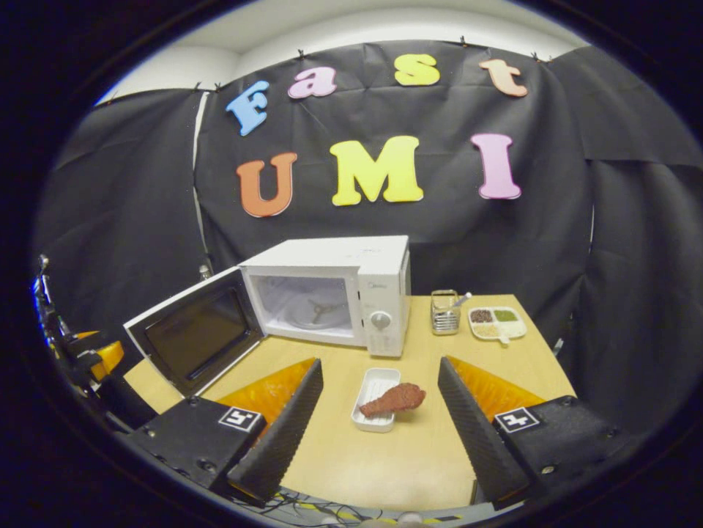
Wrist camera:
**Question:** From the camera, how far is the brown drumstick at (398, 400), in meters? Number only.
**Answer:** 0.308

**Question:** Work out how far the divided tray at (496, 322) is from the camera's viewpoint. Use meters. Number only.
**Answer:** 0.542

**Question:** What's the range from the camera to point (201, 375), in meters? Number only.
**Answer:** 0.404

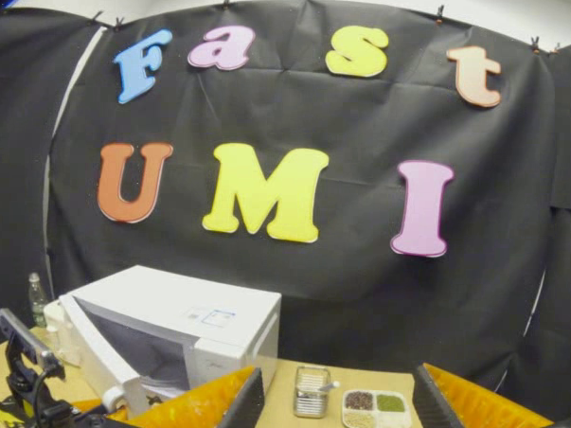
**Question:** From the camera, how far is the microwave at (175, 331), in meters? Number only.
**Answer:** 0.444

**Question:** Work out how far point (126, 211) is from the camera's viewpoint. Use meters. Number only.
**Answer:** 0.958

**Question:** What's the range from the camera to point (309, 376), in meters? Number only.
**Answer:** 0.579

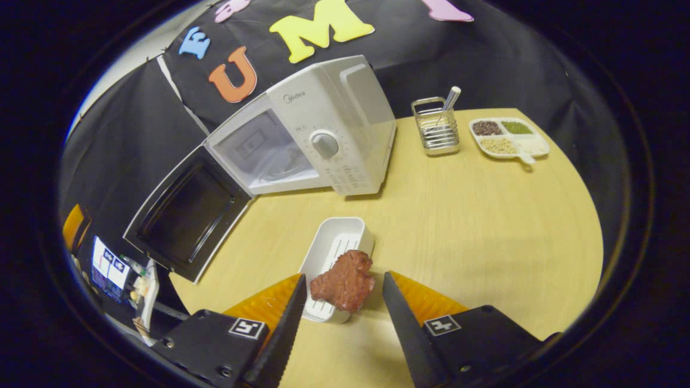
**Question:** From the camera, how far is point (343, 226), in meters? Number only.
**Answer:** 0.266

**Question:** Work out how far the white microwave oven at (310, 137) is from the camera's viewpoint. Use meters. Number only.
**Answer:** 0.250

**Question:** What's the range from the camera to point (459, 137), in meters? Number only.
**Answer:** 0.359

